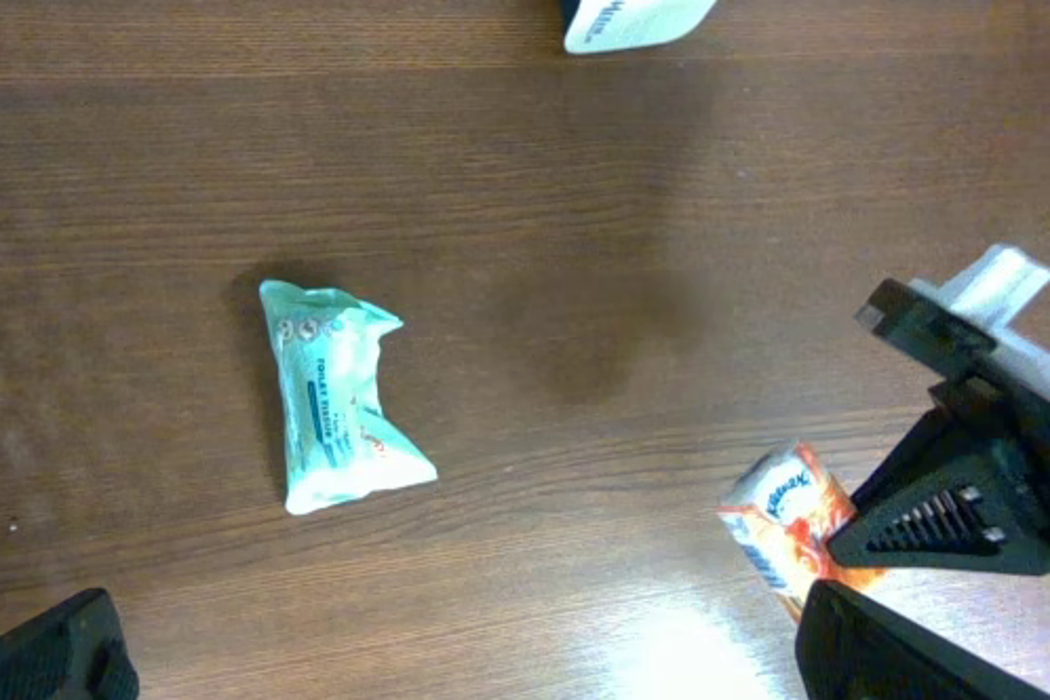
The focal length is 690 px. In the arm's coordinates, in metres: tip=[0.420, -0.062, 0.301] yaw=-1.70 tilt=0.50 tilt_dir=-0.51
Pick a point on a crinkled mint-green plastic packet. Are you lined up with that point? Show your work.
Crinkled mint-green plastic packet: pixel (353, 456)
Spot straight below the gripper: (361, 447)
Gap right in the image ≈ -0.003 m
Gap up in the image ≈ -0.004 m
Image right, in the arm's axes = (cos(yaw), sin(yaw)) = (cos(-1.70), sin(-1.70)) = (-0.129, -0.992)
Image up, in the arm's axes = (-sin(yaw), cos(yaw)) = (0.992, -0.129)
Move = gap right × image right + gap up × image up = -0.003 × (-0.129, -0.992) + (-0.004) × (0.992, -0.129) = (-0.004, 0.003) m
Goal = tip + move = (0.420, -0.062) + (-0.004, 0.003) = (0.416, -0.059) m
Length of the move = √((-0.004)² + 0.003²) = 0.005 m
Lined up (within 0.02 m)? 0.005 < 0.02, so yes
